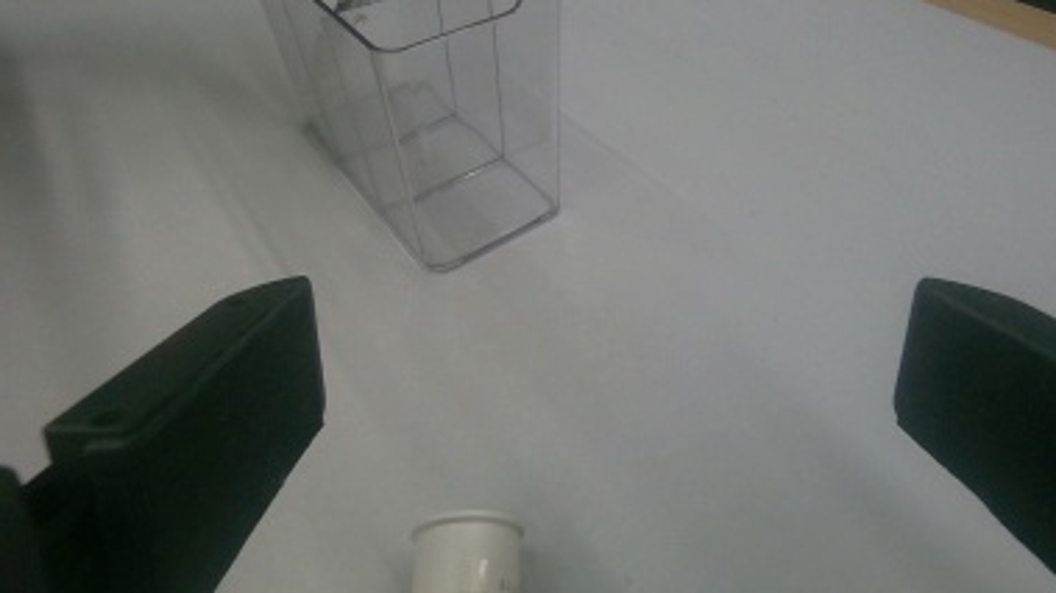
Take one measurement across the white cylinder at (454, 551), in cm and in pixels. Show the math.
Physical size ≈ 2.3 cm
Opposite edges: (416, 551), (519, 551)
Size in pixels = 519 − 416 = 103 px
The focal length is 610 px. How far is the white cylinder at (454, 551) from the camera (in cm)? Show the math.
Distance from the camera = focal length × physical size ÷ size in pixels = 610 × 2.3 ÷ 103 = 13.6 cm
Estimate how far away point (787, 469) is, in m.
0.17
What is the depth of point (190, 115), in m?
0.29
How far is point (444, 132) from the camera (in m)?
0.18
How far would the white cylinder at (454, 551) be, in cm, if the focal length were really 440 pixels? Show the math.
Distance from the camera = focal length × physical size ÷ size in pixels = 440 × 2.3 ÷ 103 = 9.8 cm
